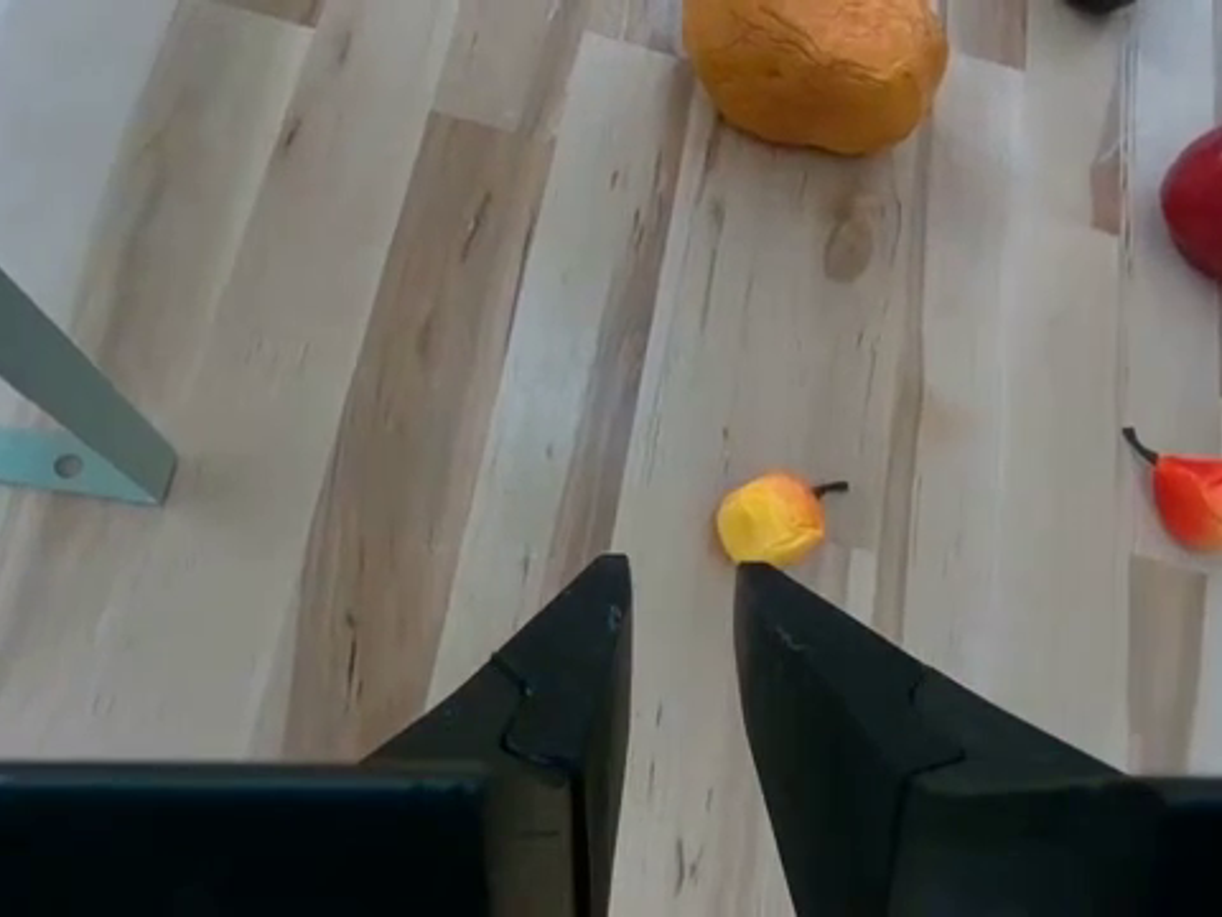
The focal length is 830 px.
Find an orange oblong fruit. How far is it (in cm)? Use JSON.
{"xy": [772, 518], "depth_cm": 24.4}
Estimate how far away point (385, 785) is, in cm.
3.4
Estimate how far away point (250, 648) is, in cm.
23.2
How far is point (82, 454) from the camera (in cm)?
23.4
